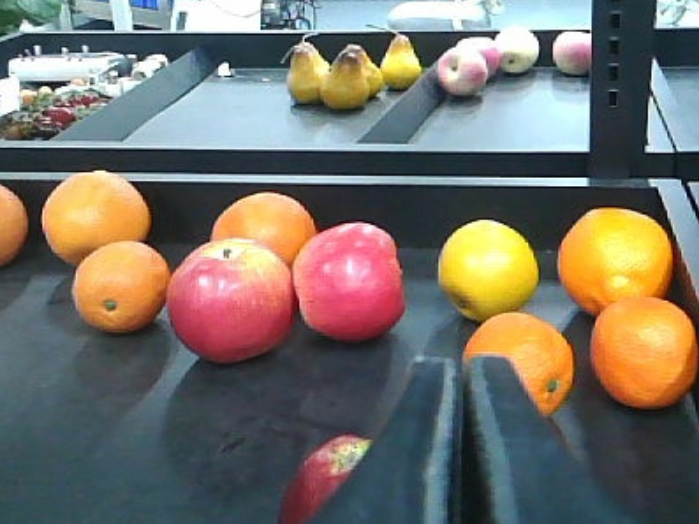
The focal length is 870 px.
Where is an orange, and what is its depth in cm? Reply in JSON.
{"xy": [541, 356], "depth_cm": 56.5}
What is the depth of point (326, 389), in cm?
63.8
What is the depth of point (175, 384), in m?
0.652
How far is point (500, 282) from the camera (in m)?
0.687
